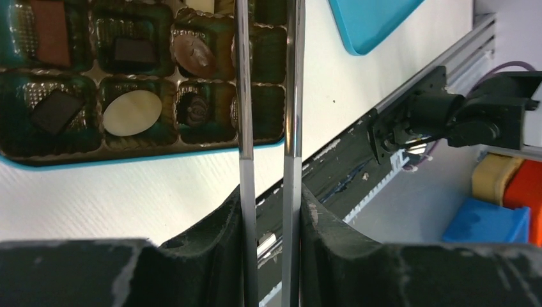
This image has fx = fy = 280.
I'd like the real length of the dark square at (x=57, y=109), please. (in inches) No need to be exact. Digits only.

1

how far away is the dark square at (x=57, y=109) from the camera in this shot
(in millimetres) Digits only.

152

